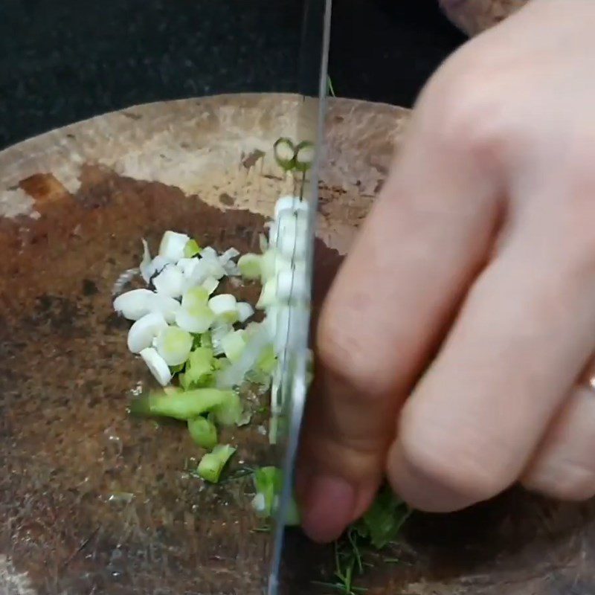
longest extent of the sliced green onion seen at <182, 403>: 2.0 cm
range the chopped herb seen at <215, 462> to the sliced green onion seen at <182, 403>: 1.3 cm
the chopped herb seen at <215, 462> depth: 23.7 cm
